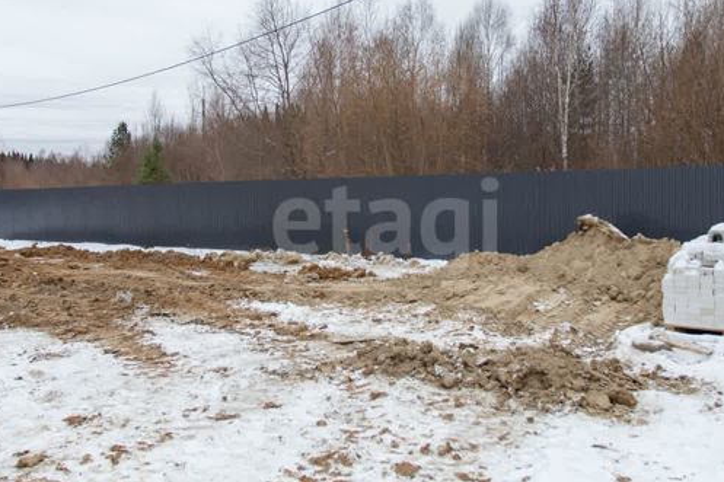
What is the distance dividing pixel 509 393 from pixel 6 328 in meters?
6.46

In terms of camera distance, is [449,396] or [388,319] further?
[388,319]

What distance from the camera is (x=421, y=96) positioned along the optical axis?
81.1ft

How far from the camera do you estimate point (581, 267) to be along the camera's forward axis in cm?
1032

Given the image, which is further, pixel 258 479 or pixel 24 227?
pixel 24 227

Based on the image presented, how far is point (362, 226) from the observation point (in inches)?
651

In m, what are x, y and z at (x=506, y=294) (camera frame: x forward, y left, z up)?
(10.09, -2.25, -0.83)

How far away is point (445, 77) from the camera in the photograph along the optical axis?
25642mm

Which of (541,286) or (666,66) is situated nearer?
(541,286)

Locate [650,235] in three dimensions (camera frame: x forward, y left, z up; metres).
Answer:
(11.96, -5.39, 0.12)

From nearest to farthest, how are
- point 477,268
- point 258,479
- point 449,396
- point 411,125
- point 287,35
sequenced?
point 258,479, point 449,396, point 477,268, point 411,125, point 287,35

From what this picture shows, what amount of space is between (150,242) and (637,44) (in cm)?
1939

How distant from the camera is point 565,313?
28.9 feet

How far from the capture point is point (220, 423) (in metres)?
4.94

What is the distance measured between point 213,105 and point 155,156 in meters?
7.54

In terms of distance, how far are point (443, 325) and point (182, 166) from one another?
125ft

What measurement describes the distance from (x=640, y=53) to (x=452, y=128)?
7.72 meters

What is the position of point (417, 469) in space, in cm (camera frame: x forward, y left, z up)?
(408, -35, -142)

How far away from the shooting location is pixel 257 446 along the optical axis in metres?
4.47

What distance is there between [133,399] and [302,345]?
2.25m

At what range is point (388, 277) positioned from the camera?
13422 mm

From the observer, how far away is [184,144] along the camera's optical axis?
45138 mm

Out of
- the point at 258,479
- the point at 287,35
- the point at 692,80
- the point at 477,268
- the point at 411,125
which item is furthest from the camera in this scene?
the point at 287,35
